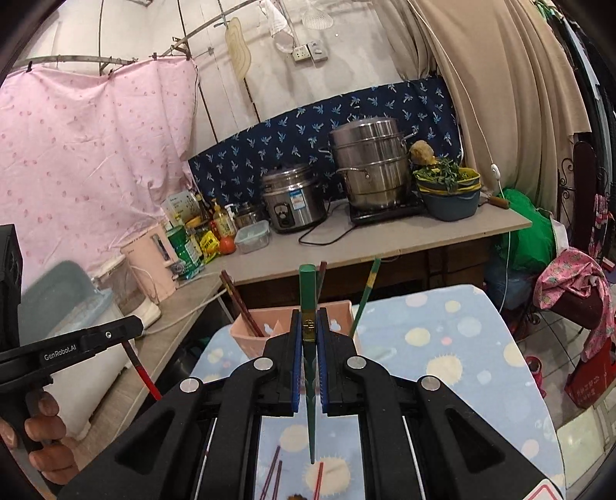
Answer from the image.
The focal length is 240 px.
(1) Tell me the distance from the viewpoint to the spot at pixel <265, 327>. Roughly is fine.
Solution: 0.39 m.
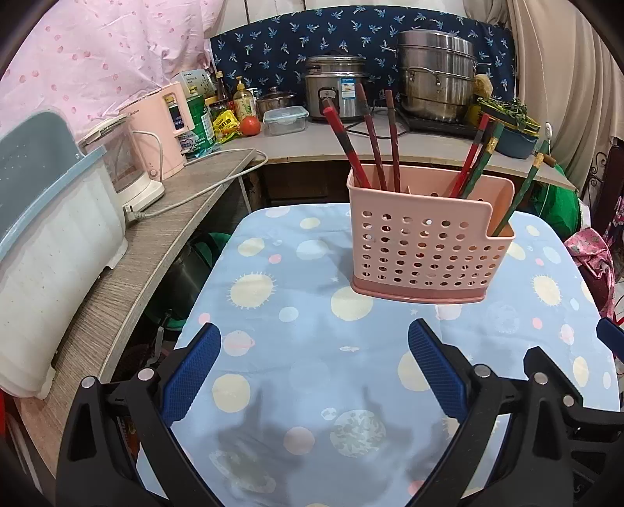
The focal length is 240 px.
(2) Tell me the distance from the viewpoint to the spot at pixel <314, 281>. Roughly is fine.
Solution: 0.32 m.
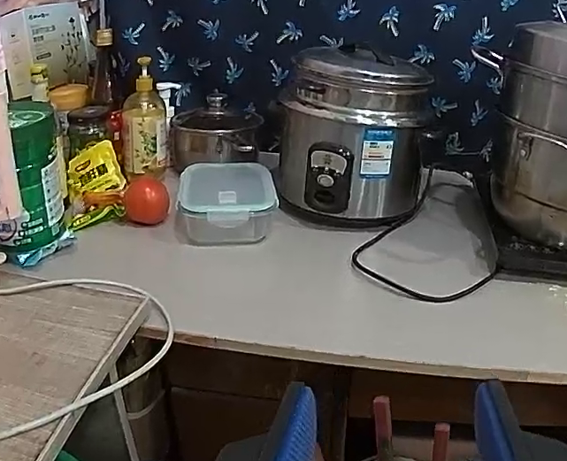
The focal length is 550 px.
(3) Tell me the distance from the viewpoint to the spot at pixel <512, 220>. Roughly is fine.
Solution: 0.78 m.
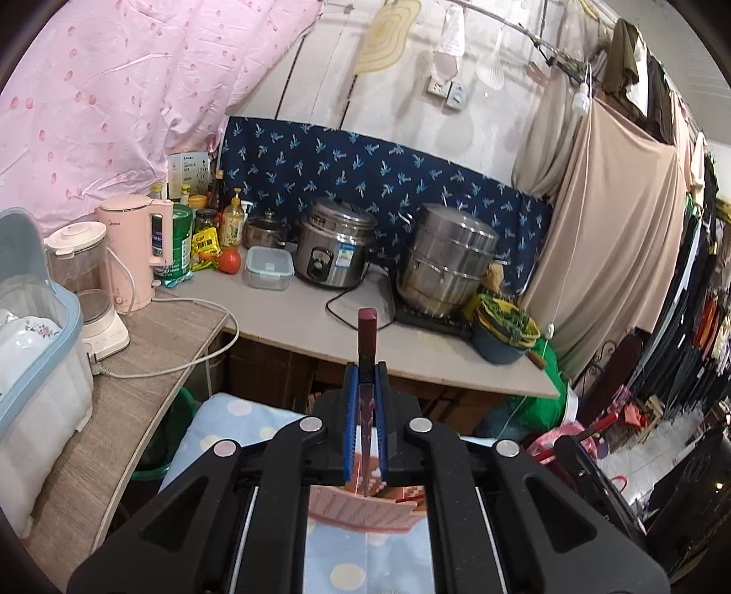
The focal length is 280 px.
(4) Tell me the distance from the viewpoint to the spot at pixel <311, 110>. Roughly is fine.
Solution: 0.98 m.
